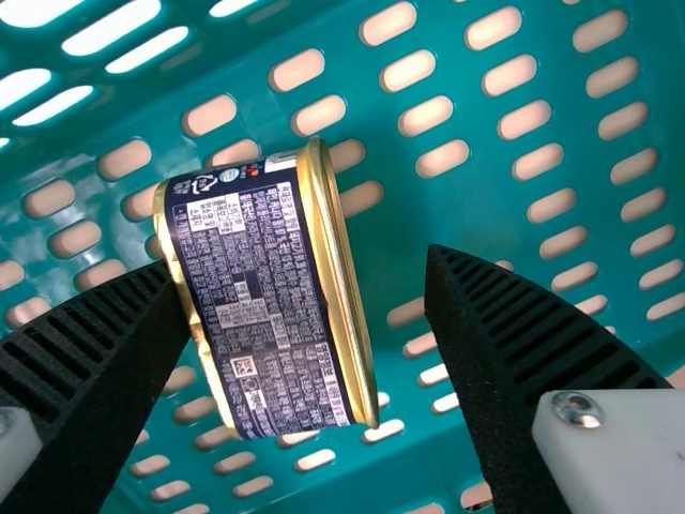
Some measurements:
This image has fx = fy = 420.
What's the length of the vector from the surface at (670, 235) to the surface at (92, 329), in millimetres? Roughly is fine. Answer in JSON.
Answer:
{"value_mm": 224}
Measure how far the surface at (263, 439) and the surface at (203, 66) are from each other. Use millimetres. Roughly is fine. Answer in JSON.
Answer:
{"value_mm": 167}
How far away from the viewer does the surface at (165, 479) sit, in millimetres? Roughly is fine. Answer in JSON.
Answer:
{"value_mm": 206}
Which is nearer in depth, the surface at (203, 66) or the surface at (92, 329)? Answer in JSON.
Answer:
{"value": "surface at (92, 329)"}
Tell me the distance between the camera and the surface at (670, 235). Use millimetres. Roughly is fine. Answer in JSON.
Answer:
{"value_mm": 184}
Distance of the surface at (263, 439) from the lens, in millimetres? Roughly is fine. Answer in JSON.
Answer:
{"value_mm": 202}
Range to the surface at (151, 122), in millimetres? Roughly is fine. Answer in JSON.
Answer:
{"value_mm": 157}
